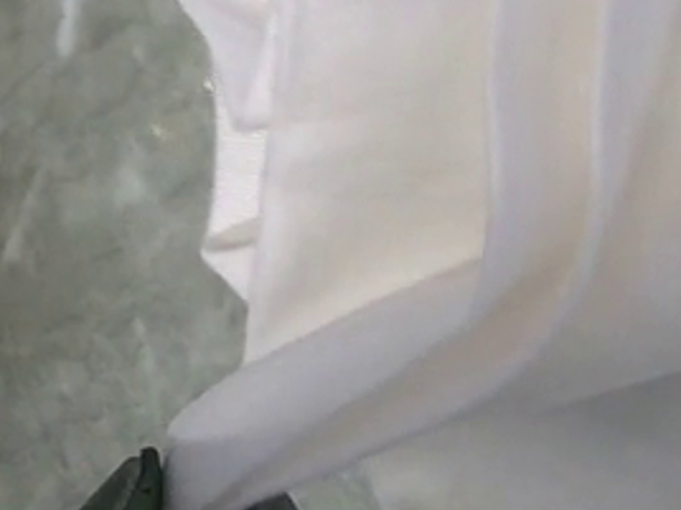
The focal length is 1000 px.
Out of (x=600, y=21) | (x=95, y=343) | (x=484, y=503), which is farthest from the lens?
(x=95, y=343)

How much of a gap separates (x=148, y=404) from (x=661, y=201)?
106 millimetres

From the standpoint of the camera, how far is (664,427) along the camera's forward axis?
15.0cm

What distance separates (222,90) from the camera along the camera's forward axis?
0.552 feet

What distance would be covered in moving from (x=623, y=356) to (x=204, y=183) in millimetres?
79

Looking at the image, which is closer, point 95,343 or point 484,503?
point 484,503

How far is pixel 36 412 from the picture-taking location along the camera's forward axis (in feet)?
0.67

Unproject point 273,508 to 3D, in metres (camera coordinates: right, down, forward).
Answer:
(-0.008, 0.031, 0.118)

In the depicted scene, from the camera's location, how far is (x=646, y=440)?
0.495 ft

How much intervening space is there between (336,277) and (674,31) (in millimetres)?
56

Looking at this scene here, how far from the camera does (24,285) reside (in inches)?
7.77

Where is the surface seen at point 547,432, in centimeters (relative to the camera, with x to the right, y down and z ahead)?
(3.2, 2.8, 15.5)

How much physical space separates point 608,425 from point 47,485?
0.12 meters

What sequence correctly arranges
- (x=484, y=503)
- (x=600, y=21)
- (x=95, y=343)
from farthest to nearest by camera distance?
1. (x=95, y=343)
2. (x=484, y=503)
3. (x=600, y=21)

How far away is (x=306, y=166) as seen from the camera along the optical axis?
14.9cm

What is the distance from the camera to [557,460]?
0.508ft

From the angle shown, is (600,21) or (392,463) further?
(392,463)

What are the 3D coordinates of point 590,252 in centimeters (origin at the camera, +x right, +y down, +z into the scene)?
(3.3, 0.0, 13.6)

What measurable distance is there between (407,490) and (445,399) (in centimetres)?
2.9

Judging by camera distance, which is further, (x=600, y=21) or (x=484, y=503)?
(x=484, y=503)

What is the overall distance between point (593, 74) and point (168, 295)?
88 mm

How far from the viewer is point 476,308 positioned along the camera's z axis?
0.461 feet

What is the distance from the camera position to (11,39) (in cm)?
18.4
